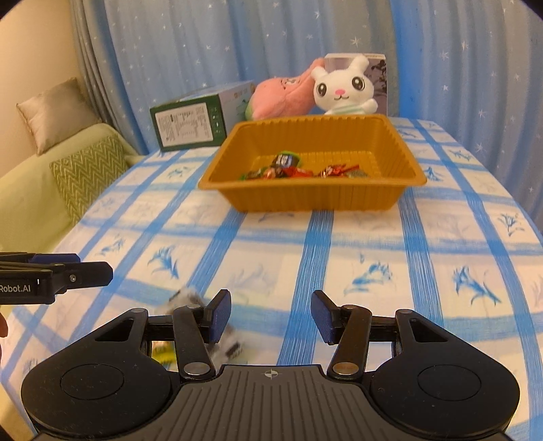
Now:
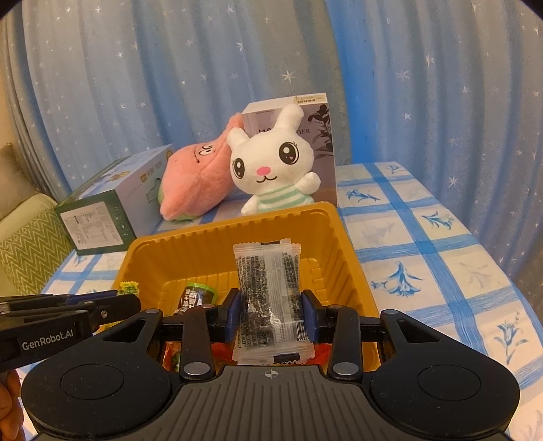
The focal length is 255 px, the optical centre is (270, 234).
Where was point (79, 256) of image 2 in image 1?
[162, 152]
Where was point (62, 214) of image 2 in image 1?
[157, 114]
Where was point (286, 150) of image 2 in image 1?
[356, 81]
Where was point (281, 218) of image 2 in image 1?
[351, 119]
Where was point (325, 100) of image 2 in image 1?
[384, 58]
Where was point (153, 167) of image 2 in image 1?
[241, 91]
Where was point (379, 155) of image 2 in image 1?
[421, 115]
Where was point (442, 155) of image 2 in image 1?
[471, 123]
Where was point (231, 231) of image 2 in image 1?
[316, 123]
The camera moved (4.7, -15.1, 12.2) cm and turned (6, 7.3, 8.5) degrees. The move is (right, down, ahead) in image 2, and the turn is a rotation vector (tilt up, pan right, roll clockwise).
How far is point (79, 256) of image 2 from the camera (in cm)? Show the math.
In image 1: (162, 152)
Lens distortion: too large to triangulate
Depth by eye ≈ 45.2 cm
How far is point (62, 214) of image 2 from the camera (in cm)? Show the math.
In image 1: (157, 114)
Lens distortion: too large to triangulate
Depth by eye ≈ 39.6 cm
